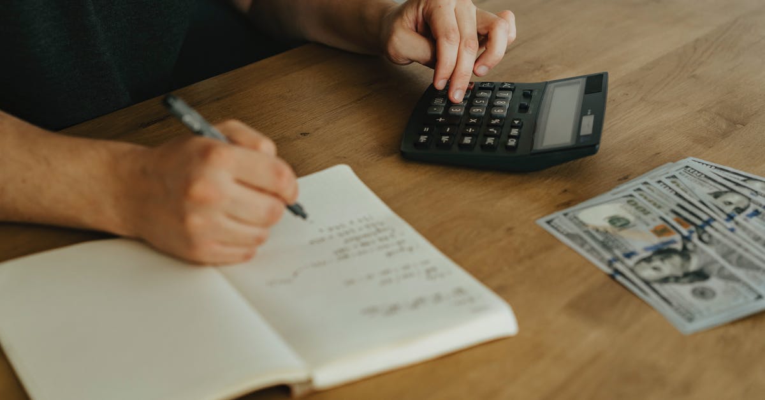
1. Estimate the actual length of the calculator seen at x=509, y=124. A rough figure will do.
14cm
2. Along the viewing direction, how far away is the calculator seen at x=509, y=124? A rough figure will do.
72cm
